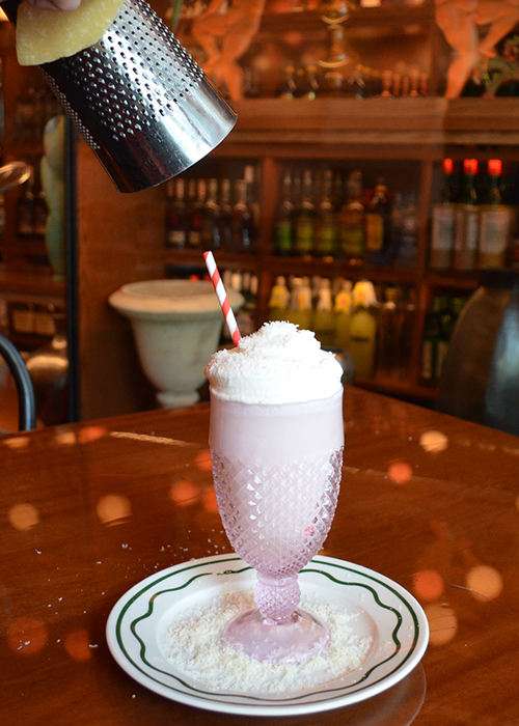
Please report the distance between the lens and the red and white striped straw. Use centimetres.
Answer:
80 cm
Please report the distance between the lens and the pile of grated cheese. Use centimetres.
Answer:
71 cm
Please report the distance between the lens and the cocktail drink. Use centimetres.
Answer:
75 cm
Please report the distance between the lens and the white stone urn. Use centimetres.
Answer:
275 cm
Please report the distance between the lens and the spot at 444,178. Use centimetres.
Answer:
269 cm
